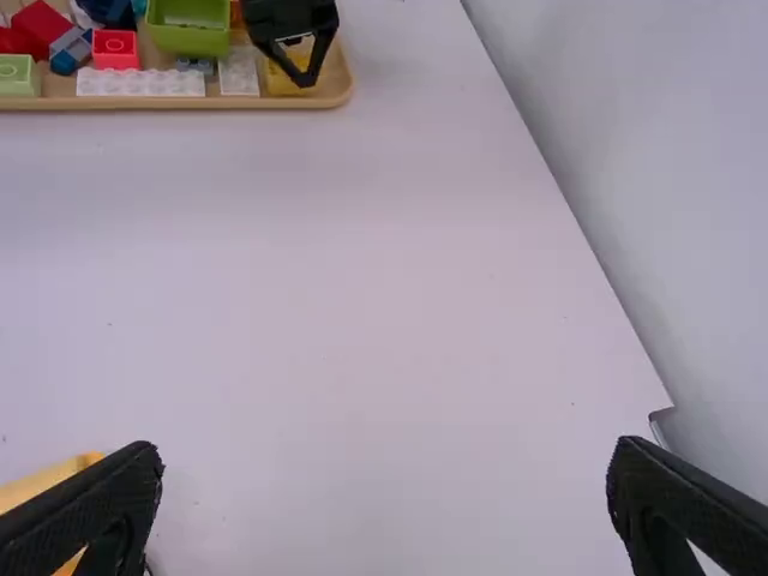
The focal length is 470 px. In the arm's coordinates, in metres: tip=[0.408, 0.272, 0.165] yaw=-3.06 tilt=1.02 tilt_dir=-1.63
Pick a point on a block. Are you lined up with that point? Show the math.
Block: at (115, 47)
Going straight down, the gripper lands at: (307, 539)
Offset right in the image ≈ -0.193 m
Offset up in the image ≈ 0.356 m
Image right, in the arm's axes = (cos(yaw), sin(yaw)) = (cos(-3.06), sin(-3.06)) = (-0.997, -0.082)
Image up, in the arm's axes = (-sin(yaw), cos(yaw)) = (0.082, -0.997)
Move = offset right × image right + offset up × image up = -0.193 × (-0.997, -0.082) + 0.356 × (0.082, -0.997) = (0.222, -0.339) m
Target = tip + move = (0.408, 0.272) + (0.222, -0.339) = (0.630, -0.067) m
Length of the move = √(0.222² + (-0.339)²) = 0.405 m
Lined up (within 0.02 m)? 0.405 ≥ 0.02, so no
